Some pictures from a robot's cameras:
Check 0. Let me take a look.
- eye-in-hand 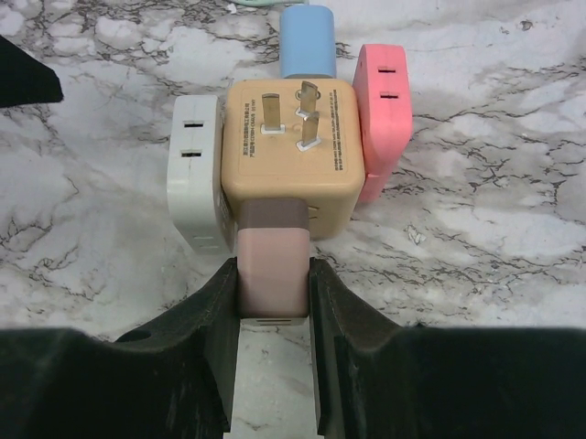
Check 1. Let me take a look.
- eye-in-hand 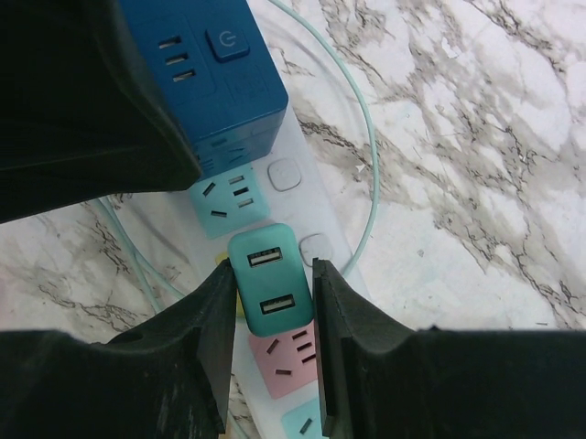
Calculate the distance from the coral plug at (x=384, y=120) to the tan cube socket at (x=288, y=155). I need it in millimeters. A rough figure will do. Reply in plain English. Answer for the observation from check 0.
That's roughly 38 mm.
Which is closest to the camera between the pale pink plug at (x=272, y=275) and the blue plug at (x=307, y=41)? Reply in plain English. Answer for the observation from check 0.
That would be the pale pink plug.
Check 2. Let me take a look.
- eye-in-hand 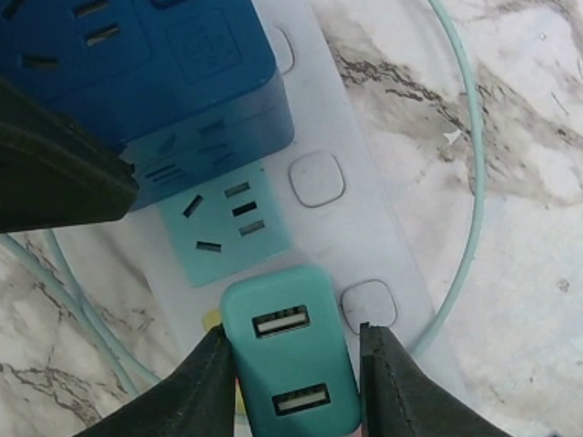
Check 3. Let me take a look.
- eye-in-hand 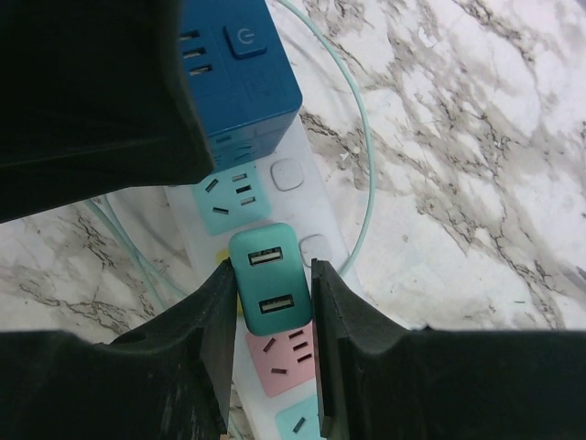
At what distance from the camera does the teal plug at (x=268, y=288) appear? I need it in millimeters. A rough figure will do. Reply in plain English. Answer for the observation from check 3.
Depth: 131 mm.
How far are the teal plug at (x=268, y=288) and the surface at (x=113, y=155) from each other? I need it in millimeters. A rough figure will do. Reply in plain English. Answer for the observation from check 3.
Straight line: 68 mm.
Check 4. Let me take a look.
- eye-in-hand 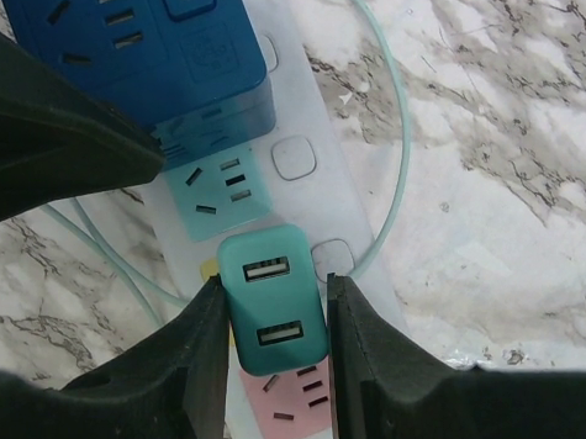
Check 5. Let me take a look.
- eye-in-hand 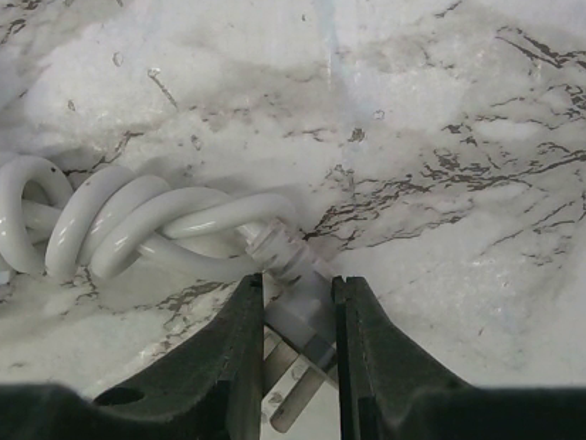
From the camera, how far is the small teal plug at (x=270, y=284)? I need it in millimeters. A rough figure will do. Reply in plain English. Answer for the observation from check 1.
132 mm or so.
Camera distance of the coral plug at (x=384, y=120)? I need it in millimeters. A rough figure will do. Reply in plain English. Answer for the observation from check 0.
Roughly 134 mm from the viewpoint.
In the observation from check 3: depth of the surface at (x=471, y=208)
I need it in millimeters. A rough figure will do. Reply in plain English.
Around 245 mm.
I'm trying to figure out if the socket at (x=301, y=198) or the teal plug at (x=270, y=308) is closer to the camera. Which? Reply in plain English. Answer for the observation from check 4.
The teal plug is the nearer one.
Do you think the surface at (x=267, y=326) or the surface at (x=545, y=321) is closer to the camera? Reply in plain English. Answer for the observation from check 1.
The surface at (x=267, y=326).
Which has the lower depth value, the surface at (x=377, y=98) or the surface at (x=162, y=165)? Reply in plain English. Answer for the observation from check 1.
The closer one is the surface at (x=162, y=165).
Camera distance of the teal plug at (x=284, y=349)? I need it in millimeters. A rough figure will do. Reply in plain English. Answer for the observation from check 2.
It's about 130 mm away.
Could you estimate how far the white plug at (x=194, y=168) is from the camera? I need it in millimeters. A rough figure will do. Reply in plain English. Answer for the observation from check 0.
Somewhere near 128 mm.
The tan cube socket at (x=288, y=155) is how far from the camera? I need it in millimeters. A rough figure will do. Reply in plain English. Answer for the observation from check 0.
Its depth is about 140 mm.
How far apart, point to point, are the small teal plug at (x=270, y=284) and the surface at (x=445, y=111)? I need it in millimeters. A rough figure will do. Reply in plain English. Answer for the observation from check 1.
It comes to 180 mm.
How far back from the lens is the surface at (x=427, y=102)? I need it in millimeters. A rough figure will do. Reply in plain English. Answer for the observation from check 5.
Somewhere near 156 mm.
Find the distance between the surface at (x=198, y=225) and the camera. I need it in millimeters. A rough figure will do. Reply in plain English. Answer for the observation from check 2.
The surface at (x=198, y=225) sits about 185 mm away.
